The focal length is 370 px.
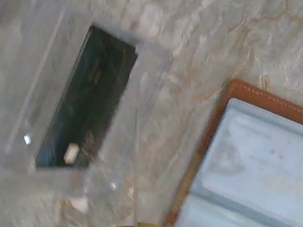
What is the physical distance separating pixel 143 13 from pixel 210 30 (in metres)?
0.05

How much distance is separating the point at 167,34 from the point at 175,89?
37 millimetres

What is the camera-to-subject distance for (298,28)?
0.25 meters

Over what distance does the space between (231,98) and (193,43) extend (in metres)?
0.04

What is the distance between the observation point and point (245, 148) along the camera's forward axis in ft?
0.81

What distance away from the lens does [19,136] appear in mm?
260

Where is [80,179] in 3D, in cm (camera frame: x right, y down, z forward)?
(-5.1, 4.7, 26.1)

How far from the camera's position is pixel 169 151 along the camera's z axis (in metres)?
0.26

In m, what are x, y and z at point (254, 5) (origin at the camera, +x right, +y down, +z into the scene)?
(0.068, -0.073, 0.249)

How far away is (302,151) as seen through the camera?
0.24 metres

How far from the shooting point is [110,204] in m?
0.26

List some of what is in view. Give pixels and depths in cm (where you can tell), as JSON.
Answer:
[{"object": "dark card", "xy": [87, 98], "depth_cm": 22.1}, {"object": "clear plastic sheet", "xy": [3, 81]}]

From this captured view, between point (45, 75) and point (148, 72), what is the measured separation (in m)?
0.07

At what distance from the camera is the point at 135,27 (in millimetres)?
251

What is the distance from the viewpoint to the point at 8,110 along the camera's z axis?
10.16 inches
